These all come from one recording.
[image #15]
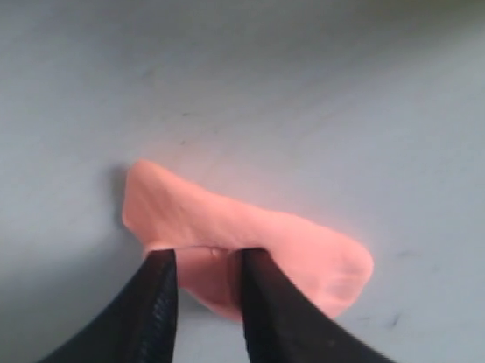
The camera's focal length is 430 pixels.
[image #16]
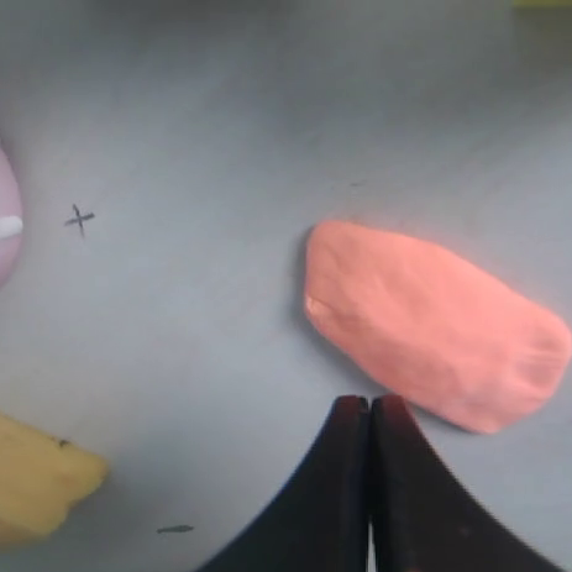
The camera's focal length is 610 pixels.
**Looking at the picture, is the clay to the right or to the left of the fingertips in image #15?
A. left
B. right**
A.

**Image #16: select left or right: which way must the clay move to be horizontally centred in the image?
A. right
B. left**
B.

